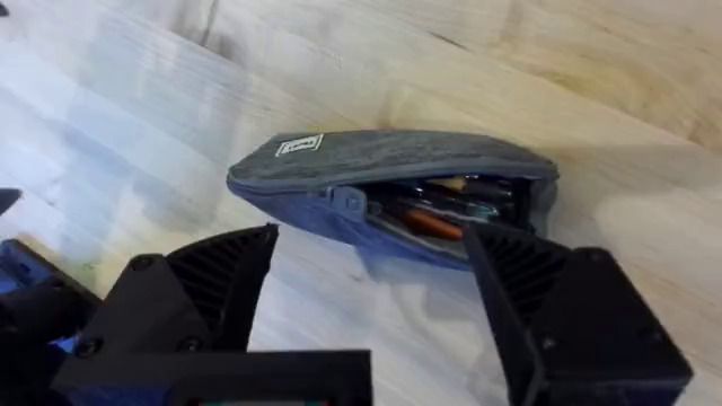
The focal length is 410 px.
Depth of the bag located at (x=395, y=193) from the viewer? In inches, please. Roughly 12.0 inches from the viewpoint.
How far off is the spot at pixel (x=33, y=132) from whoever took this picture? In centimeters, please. The depth is 45.4 centimeters.
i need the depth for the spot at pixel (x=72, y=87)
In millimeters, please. About 435 millimeters from the camera.
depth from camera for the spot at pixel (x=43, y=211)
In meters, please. I'd say 0.458 meters.
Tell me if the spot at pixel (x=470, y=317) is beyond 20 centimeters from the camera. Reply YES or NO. YES.
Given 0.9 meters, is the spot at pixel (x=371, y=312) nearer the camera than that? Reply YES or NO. YES.
